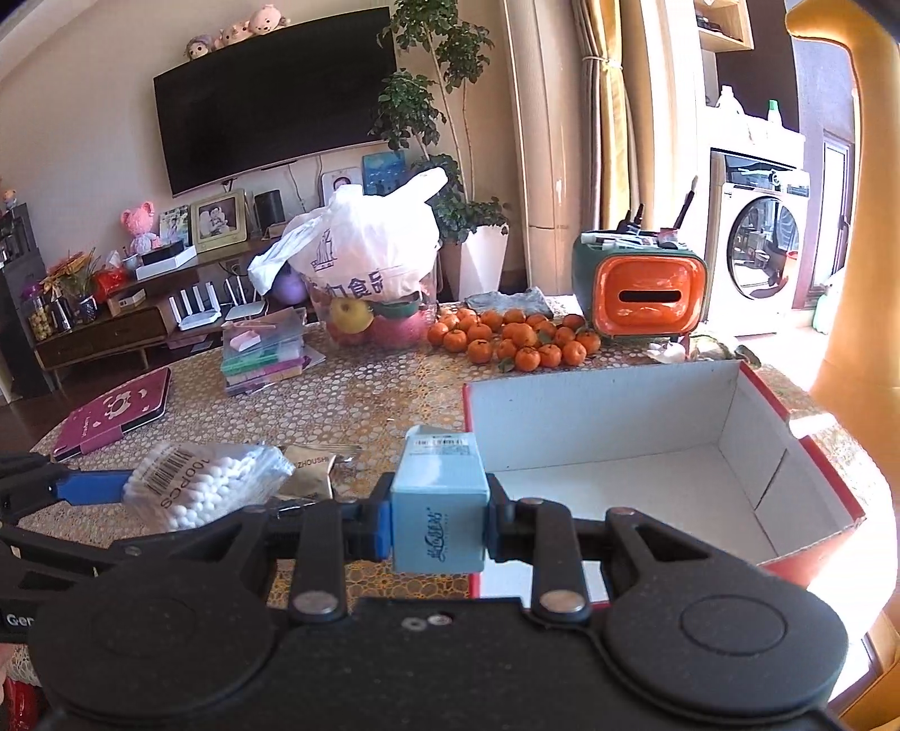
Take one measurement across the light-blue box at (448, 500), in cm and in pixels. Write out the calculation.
Real size ≈ 2.7 cm
Edge pixels: (391, 500), (488, 500)
Apparent size = 488 - 391 = 97 px
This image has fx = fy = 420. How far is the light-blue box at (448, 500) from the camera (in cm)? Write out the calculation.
Depth = focal length * real size / apparent size = 420 * 2.7 / 97 = 11.7 cm
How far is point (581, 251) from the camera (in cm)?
57.8
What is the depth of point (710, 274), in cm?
141.4
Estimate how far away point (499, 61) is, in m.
1.349
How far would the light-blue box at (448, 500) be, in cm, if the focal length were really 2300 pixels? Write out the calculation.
Depth = focal length * real size / apparent size = 2300 * 2.7 / 97 = 64.0 cm
